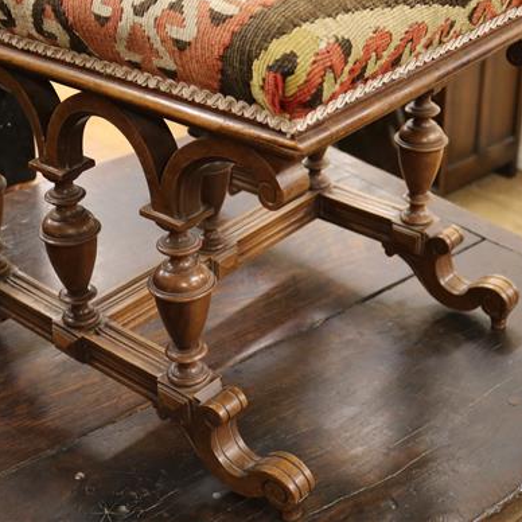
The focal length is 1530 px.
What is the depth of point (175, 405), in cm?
145.6
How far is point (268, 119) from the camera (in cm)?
124.1
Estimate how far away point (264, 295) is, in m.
1.82
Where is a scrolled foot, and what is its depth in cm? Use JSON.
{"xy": [245, 462], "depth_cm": 146.3}
